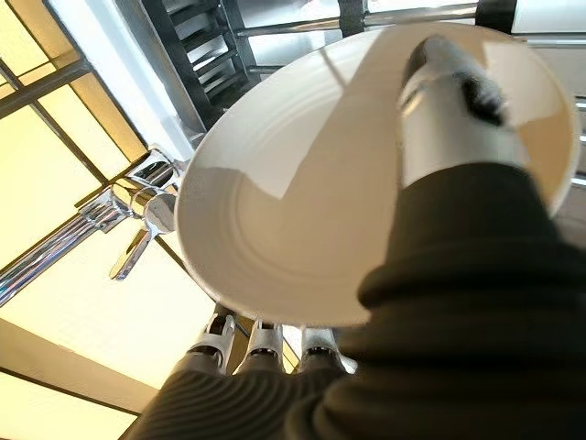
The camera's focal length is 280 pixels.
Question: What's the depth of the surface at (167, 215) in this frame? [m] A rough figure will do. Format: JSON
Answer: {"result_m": 0.27}

